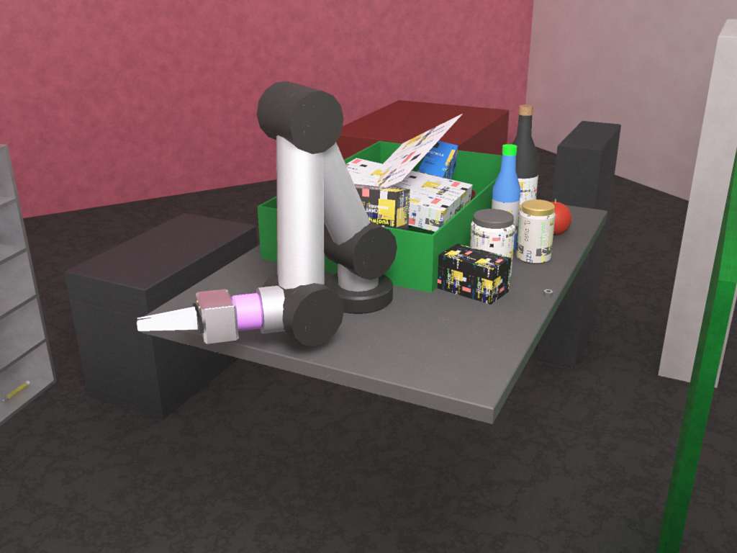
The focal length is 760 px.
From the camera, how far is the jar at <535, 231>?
1.58 m.
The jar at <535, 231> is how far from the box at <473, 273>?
0.22 m.
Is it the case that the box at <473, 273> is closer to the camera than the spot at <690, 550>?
Yes.
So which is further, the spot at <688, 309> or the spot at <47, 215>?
The spot at <47, 215>.
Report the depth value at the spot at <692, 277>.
2.70 m.
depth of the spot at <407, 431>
2.59 m.
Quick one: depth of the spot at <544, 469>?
2.40 m.
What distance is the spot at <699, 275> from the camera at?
2.68 m.
